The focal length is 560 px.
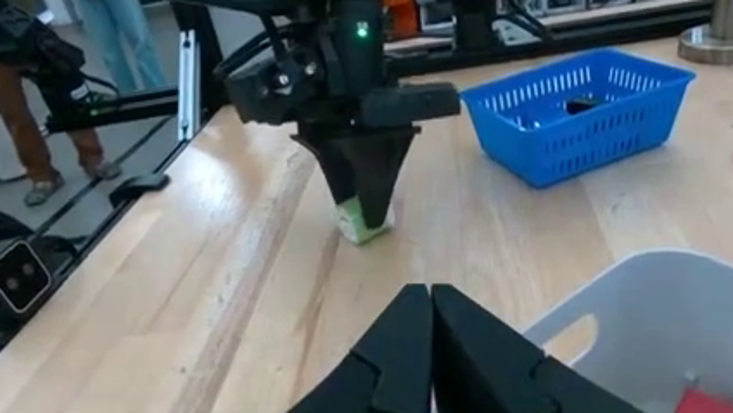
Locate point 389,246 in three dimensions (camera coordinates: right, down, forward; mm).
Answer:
(17, 29, 407)

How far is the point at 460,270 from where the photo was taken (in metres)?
0.367

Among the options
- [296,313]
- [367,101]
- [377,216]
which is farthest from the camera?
[377,216]

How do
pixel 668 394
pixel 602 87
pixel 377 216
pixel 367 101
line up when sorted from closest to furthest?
1. pixel 668 394
2. pixel 367 101
3. pixel 377 216
4. pixel 602 87

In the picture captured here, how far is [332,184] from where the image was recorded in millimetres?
413

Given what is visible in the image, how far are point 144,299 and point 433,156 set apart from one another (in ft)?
0.899

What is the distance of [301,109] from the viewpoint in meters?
0.367

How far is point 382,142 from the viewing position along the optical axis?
374mm

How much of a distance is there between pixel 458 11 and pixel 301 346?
51.5 centimetres

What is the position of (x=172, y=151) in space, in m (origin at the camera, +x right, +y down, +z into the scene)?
(-0.232, -0.066, 0.668)

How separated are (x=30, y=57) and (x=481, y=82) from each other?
0.597m

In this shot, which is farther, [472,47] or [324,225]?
[472,47]

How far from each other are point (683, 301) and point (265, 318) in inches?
9.62

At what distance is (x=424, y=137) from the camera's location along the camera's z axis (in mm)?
558

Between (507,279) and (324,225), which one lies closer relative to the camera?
(507,279)

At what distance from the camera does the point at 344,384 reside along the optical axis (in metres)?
0.065

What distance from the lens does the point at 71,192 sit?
2710mm

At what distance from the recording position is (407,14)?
2.454 metres

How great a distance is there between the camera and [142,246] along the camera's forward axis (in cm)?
48.4

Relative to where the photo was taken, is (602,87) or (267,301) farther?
(602,87)

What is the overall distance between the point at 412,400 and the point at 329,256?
352 millimetres

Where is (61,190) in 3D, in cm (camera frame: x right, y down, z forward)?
(-151.0, -7.6, 276.3)

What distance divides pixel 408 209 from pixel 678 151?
0.220 metres
